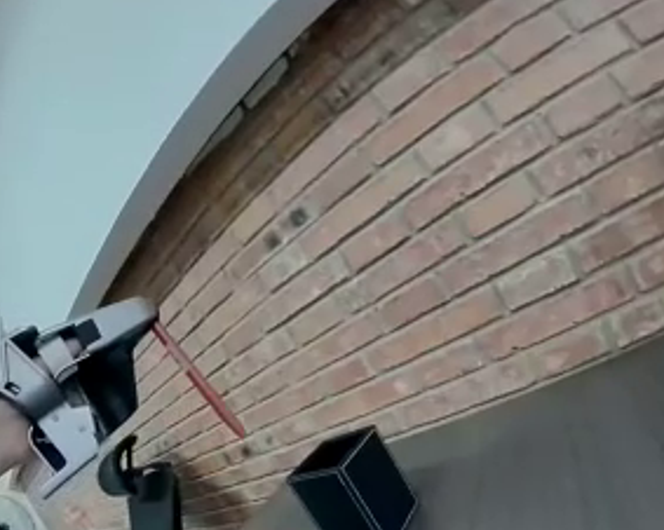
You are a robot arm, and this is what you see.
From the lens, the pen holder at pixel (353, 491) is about 12 in away.
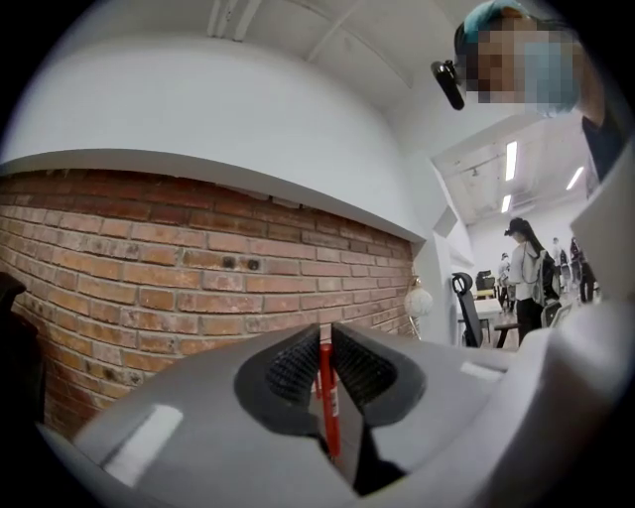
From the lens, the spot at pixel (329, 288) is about 22 in away.
